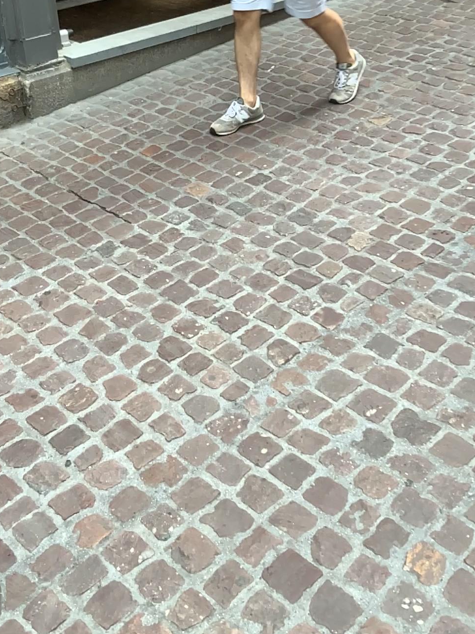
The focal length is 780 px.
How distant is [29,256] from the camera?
2889mm

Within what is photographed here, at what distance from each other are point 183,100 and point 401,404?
92.4 inches

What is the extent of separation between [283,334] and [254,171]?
1100 millimetres

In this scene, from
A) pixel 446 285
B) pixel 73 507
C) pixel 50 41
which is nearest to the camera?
pixel 73 507

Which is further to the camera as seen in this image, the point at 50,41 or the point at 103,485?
the point at 50,41

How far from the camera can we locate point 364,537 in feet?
6.01

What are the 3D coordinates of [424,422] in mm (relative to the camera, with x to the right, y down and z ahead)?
(494, 278, 2110)

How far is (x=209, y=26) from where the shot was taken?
15.1ft

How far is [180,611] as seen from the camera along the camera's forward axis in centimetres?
172

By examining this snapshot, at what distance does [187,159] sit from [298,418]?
165 centimetres

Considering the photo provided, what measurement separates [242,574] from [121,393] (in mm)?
715

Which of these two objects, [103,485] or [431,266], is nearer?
[103,485]

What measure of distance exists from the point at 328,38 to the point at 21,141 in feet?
5.06

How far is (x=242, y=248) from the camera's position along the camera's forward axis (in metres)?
2.84

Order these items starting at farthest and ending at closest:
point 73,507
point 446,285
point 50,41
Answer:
point 50,41
point 446,285
point 73,507

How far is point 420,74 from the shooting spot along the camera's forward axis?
4033 millimetres

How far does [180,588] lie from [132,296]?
3.72 feet

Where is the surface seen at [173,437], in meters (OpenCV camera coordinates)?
(-0.17, 0.32, 2.15)

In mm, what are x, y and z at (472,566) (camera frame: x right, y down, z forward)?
(508, 539, 1749)

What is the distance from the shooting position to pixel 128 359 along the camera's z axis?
2.41m

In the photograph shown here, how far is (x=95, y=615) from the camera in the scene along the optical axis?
1727 millimetres

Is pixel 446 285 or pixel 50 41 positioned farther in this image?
pixel 50 41

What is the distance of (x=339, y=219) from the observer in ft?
9.72
